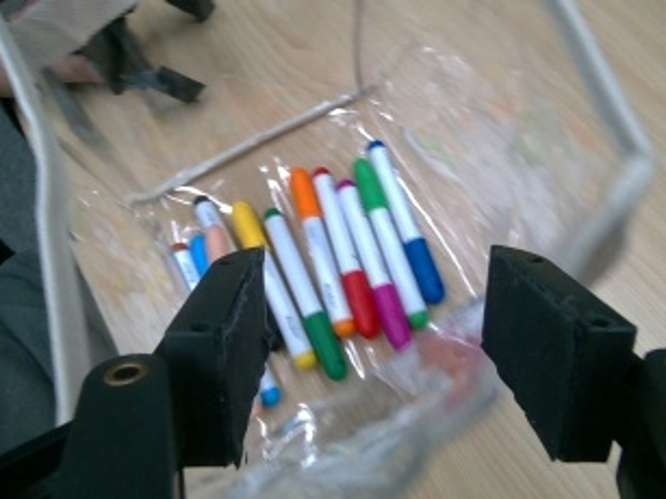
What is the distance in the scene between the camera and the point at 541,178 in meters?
0.355

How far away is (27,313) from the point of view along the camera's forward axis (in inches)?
14.99

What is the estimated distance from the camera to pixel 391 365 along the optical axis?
1.032 feet

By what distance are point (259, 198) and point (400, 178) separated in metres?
0.111

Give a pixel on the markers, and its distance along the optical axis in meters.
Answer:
(343,257), 0.331 meters

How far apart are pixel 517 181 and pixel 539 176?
0.017 m

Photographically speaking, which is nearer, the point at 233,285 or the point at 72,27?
the point at 233,285

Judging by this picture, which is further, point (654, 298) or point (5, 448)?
point (654, 298)

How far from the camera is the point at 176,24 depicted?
0.449 m

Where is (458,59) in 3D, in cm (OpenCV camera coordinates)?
(10.8, -16.4, 40.4)

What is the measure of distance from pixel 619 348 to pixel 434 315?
259 mm

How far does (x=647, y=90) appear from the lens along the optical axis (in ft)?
1.230

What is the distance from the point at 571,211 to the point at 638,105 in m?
0.114

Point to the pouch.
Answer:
[597, 85]

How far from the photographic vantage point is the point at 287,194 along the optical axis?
1.213 ft

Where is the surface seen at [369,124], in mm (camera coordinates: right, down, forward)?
(30, -102, 387)

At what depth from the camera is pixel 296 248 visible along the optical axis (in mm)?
341

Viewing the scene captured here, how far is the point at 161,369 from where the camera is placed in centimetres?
6.6

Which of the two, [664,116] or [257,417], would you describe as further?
[664,116]
